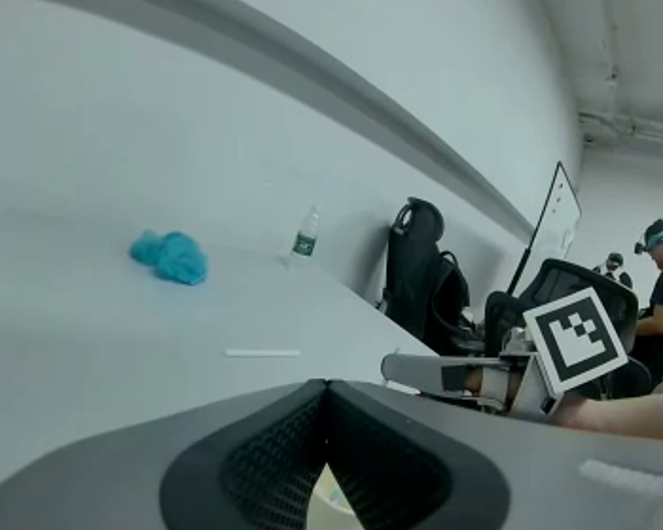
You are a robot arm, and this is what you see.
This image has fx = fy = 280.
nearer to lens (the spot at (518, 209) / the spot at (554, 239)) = the spot at (554, 239)
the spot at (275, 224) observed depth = 1.1 m
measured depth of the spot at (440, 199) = 1.7 m
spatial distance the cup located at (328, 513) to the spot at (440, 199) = 1.8 m
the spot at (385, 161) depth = 1.3 m
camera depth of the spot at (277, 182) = 1.1 m
